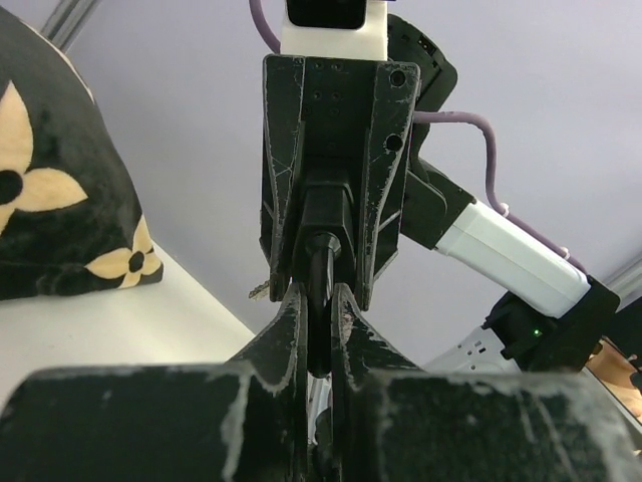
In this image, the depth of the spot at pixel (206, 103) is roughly seventy centimetres.
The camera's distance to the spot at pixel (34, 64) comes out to forty centimetres.
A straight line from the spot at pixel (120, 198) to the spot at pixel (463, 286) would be sixty centimetres long.
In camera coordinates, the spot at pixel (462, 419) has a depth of three centimetres.
